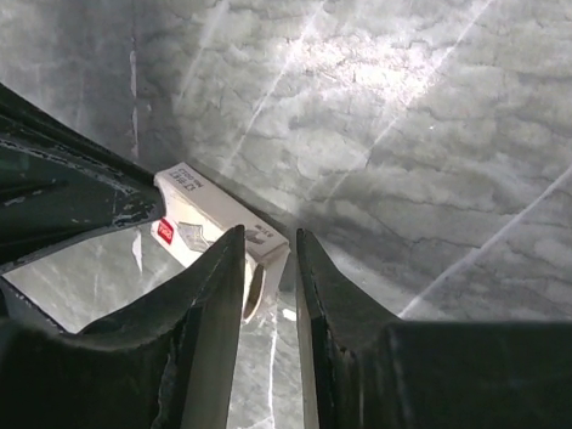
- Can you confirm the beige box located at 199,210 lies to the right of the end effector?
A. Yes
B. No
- B
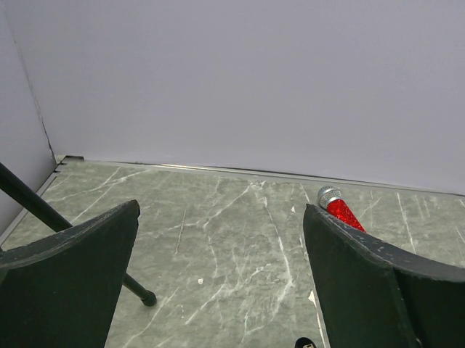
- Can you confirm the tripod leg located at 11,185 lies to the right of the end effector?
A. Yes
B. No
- B
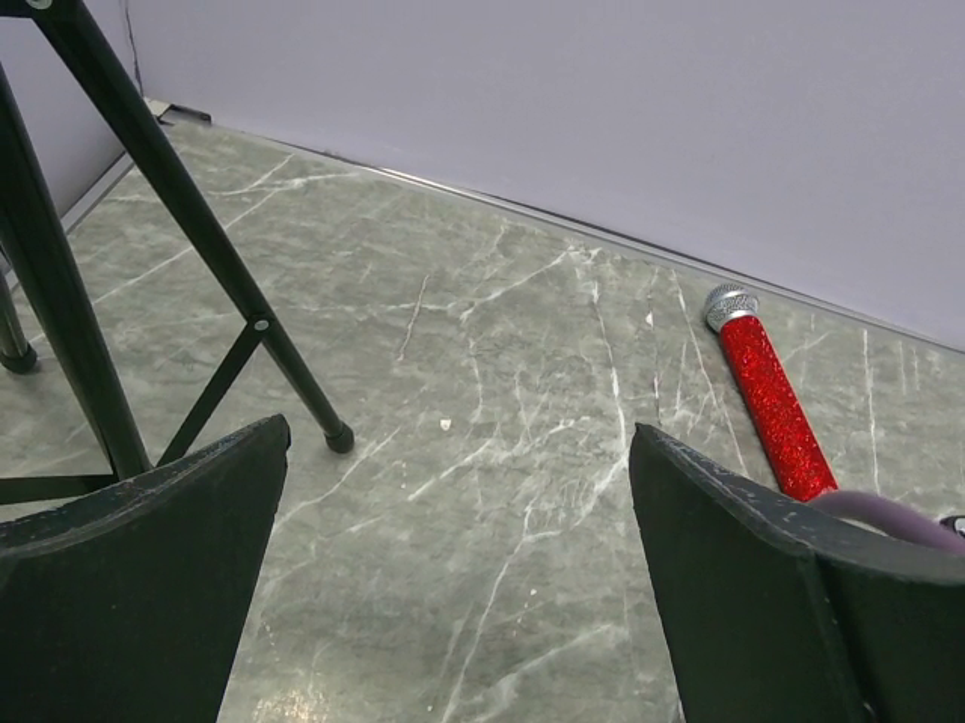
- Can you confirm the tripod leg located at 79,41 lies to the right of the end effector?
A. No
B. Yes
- A
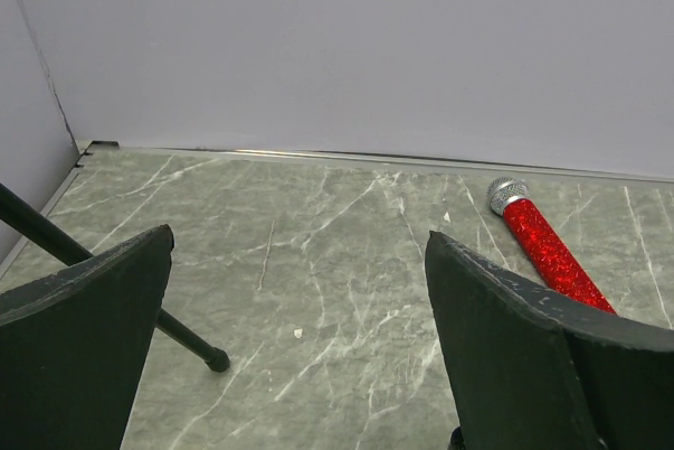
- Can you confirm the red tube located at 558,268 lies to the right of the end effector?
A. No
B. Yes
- B
